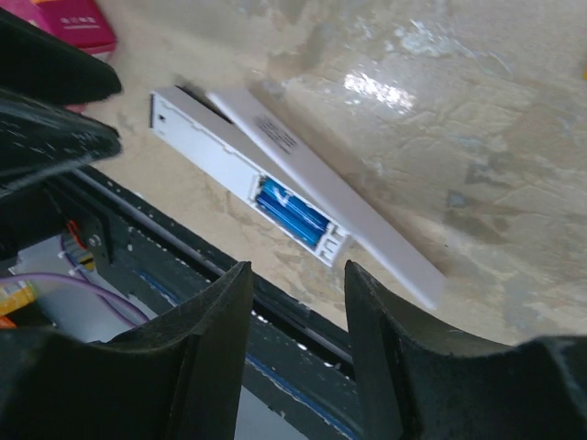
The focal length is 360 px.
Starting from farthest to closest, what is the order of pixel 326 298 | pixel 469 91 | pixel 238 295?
1. pixel 326 298
2. pixel 469 91
3. pixel 238 295

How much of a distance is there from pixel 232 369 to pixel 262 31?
0.162 metres

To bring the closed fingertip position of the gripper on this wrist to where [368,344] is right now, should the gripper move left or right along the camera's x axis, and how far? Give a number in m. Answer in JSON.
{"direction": "right", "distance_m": 0.020}

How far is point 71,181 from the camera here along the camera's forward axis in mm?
404

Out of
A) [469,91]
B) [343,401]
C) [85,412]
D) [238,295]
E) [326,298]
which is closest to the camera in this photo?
[85,412]

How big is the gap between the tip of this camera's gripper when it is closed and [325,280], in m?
0.092

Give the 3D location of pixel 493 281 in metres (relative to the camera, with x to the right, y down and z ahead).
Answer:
(0.093, 0.027, 0.172)

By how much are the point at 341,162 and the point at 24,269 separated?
729 mm

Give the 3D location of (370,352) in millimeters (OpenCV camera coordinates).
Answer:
(18, 34, 96)

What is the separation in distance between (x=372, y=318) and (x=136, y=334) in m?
0.055

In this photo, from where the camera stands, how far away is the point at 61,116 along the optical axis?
4.80 inches

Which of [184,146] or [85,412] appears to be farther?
[184,146]

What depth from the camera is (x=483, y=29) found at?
0.131 meters

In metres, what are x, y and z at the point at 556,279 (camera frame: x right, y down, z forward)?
(0.111, 0.023, 0.154)

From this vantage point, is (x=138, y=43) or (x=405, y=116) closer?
(x=405, y=116)

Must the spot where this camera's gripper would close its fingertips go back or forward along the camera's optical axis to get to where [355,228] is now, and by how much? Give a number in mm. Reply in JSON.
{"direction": "forward", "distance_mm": 28}

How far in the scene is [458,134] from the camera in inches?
5.97

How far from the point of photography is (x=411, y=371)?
0.200 ft

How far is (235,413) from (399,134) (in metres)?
0.133

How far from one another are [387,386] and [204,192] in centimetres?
22.3

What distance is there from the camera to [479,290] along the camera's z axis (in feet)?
0.583

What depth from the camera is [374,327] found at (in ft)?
0.292

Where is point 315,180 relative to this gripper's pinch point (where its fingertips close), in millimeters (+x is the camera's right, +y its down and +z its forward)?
(9, -41, 34)

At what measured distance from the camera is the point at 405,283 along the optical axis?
0.176 metres

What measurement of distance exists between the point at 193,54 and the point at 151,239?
19.3cm

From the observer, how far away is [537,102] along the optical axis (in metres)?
0.131

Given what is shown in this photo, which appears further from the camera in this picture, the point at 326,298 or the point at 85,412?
the point at 326,298
